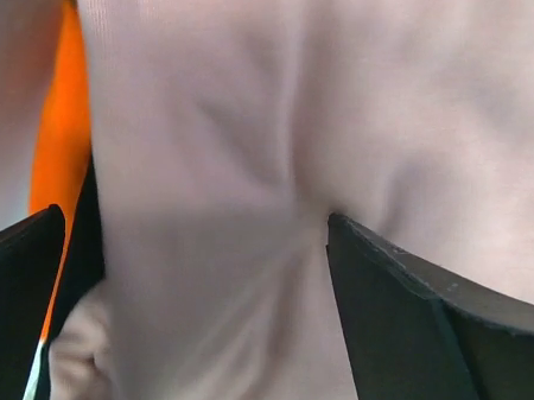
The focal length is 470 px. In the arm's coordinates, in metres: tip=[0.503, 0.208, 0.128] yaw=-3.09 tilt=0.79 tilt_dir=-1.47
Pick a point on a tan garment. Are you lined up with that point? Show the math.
Tan garment: pixel (361, 48)
Where the gripper would land if lowered vertically: (194, 222)
Error right in the image: about 0.049 m
Error up in the image: about 0.053 m
Image right, in the arm's axes = (cos(yaw), sin(yaw)) = (cos(-3.09), sin(-3.09)) = (-0.999, -0.052)
Image up, in the arm's axes = (-sin(yaw), cos(yaw)) = (0.052, -0.999)
Move = error right * image right + error up * image up = 0.049 * (-0.999, -0.052) + 0.053 * (0.052, -0.999) = (-0.046, -0.055) m
Target = tip + move = (0.503, 0.208) + (-0.046, -0.055) = (0.457, 0.153) m
Distance to move = sqrt((-0.046)^2 + (-0.055)^2) = 0.072 m
Lined up (within 0.02 m)? 0.072 >= 0.02, so no
